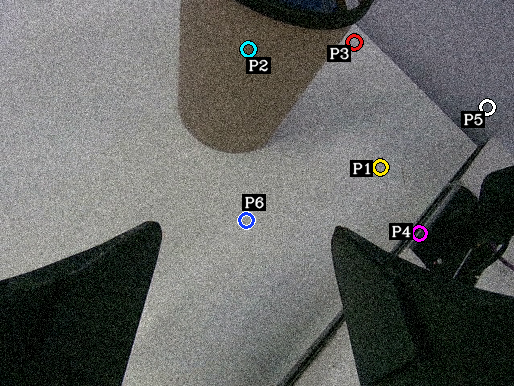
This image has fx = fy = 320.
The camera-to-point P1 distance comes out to 55 cm.
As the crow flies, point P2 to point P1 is 35 cm.
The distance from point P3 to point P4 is 44 cm.
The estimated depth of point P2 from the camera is 29 cm.
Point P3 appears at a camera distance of 69 cm.
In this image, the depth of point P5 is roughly 66 cm.
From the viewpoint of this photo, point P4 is 51 cm away.
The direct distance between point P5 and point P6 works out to 59 cm.
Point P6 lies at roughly 43 cm from the camera.
